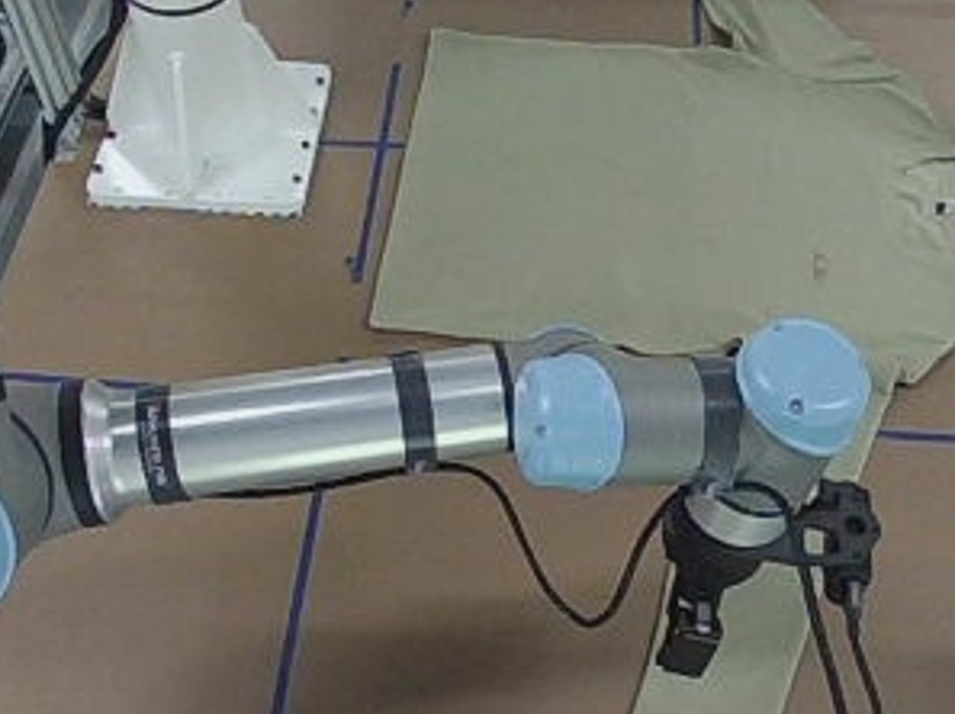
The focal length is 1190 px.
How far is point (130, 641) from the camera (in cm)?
109.3
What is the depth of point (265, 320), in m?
1.313
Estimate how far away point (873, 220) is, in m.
1.405
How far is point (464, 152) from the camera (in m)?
1.474
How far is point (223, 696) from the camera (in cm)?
106.3
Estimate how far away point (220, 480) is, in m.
0.758
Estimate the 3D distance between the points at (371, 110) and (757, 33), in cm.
53.2
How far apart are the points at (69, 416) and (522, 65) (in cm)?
101.0
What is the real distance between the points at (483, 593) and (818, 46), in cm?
93.7
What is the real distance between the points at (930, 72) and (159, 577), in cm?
117.5
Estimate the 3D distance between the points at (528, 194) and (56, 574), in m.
0.692
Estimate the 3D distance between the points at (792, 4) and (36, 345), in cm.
109.8
